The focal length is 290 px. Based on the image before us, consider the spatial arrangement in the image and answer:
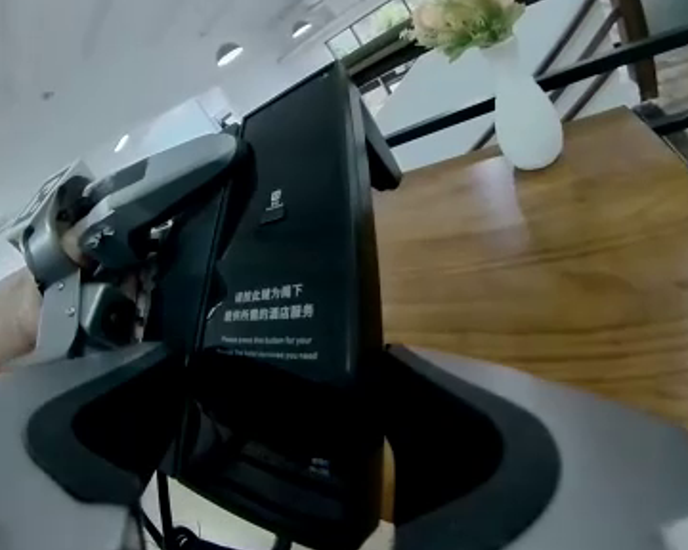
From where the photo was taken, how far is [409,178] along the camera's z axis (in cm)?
83.1

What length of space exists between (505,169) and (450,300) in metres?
0.374

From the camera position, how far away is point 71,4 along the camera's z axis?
6.316ft

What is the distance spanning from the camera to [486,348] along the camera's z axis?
15.35 inches

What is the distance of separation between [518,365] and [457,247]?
0.257 m

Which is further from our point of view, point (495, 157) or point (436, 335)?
point (495, 157)

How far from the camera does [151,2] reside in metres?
3.026

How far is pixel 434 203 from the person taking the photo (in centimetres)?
67.9

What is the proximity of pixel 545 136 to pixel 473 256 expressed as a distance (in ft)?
0.966

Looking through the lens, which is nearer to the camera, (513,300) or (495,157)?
(513,300)

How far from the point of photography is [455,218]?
1.975 feet

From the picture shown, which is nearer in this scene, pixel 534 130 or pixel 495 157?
pixel 534 130

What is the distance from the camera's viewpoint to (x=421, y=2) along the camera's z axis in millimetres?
342

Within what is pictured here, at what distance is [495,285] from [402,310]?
0.515 feet

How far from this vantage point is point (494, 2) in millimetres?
319

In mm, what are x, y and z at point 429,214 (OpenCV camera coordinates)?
(199, -133, 662)

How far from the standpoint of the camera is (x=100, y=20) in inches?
100.44

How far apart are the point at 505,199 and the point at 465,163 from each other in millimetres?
218

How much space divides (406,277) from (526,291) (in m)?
0.214

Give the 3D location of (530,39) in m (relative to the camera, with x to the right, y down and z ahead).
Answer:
(1.412, -1.536, 1.492)

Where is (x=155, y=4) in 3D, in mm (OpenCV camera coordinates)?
(-3354, -4934, 3122)
